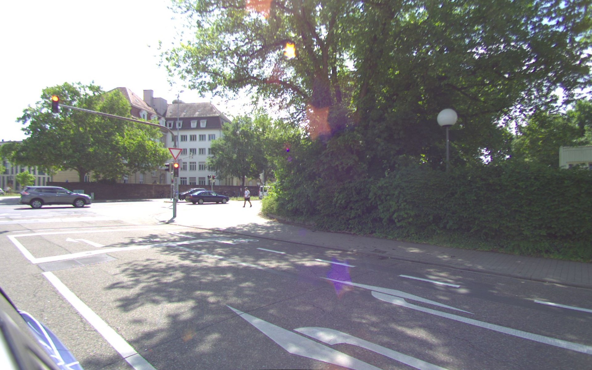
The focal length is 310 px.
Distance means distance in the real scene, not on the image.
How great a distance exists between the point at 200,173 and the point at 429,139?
6505cm

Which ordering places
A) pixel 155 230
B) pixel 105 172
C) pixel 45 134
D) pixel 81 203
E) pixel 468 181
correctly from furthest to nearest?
pixel 105 172
pixel 45 134
pixel 81 203
pixel 155 230
pixel 468 181

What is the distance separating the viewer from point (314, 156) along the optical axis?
11.8 metres

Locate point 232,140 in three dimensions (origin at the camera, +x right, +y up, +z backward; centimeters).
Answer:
(-1329, 950, -6868)

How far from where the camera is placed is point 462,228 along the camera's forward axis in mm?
8515

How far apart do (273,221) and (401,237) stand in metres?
6.49

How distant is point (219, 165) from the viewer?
5944 cm

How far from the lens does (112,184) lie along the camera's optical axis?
44.8m

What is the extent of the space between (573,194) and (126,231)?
13.3m

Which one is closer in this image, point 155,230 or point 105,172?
point 155,230

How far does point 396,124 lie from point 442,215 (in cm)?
332

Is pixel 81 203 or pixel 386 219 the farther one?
pixel 81 203

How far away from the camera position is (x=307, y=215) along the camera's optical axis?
13256mm

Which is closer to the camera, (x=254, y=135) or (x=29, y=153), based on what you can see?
(x=29, y=153)

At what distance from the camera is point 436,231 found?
8.94 metres

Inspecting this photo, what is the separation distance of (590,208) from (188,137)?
238 feet

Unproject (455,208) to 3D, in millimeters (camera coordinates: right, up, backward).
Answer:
(4495, -654, -8401)

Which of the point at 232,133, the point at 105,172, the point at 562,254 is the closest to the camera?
the point at 562,254

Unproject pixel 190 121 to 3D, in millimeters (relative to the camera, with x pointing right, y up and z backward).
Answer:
(-23565, 13981, -71506)

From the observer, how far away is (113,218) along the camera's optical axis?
16.6 meters

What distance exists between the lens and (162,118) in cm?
7124

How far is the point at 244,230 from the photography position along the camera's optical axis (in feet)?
38.9

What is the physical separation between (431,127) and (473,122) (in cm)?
318
